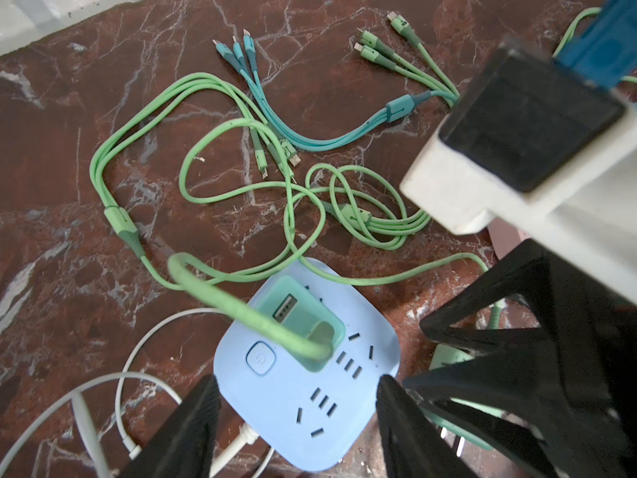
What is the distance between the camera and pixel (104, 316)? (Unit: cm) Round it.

around 18 cm

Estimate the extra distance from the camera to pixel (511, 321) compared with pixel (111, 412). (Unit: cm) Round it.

around 5 cm

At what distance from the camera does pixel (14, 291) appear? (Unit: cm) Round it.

around 17 cm

